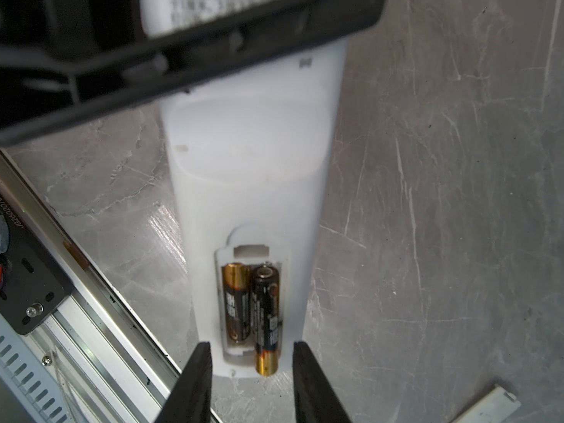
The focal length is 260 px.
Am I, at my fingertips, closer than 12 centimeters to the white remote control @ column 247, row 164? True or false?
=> True.
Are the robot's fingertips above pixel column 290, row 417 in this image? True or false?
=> True.
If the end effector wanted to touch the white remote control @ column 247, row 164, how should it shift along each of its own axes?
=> Left by 0.1 centimeters, up by 6.5 centimeters, forward by 0.8 centimeters.
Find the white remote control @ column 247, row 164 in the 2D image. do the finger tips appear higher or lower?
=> Lower.
